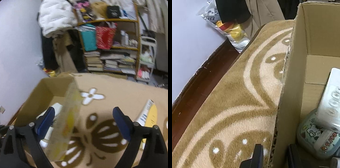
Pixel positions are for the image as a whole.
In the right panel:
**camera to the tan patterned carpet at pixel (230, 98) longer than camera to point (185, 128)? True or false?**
False.

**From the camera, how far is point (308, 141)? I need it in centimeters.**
About 14.8 centimeters.

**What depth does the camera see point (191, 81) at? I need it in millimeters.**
About 1029 millimeters.

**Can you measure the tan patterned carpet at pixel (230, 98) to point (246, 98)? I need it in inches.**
About 1.4 inches.

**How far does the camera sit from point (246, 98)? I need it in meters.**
About 0.271 meters.

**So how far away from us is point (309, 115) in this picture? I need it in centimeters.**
About 16.5 centimeters.

